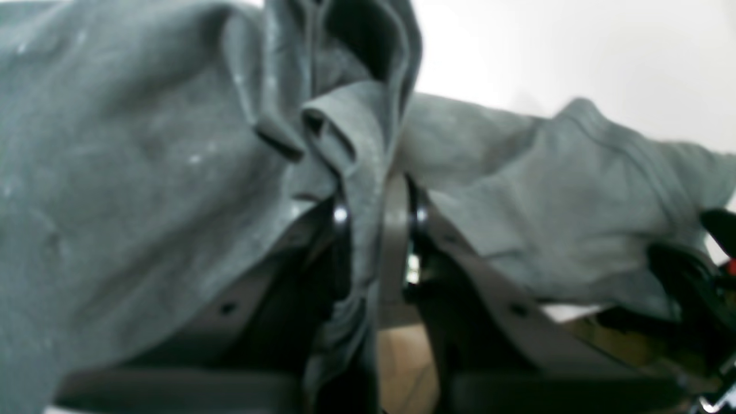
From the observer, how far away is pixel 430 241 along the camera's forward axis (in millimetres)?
85

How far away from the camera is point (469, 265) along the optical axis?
0.07 metres

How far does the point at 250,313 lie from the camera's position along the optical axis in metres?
0.06

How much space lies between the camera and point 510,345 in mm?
56

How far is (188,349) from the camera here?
5.2 centimetres

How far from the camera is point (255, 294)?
0.07 meters

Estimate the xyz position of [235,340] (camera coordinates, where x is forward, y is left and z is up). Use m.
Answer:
(0.054, 0.024, -0.023)

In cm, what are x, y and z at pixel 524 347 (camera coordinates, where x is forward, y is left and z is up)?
(5.5, -2.6, -2.4)

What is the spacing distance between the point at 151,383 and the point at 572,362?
64 millimetres

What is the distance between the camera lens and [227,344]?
53 mm

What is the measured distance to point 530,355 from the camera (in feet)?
0.17

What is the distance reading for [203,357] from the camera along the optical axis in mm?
50

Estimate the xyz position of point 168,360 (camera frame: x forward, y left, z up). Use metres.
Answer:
(0.050, 0.033, -0.024)
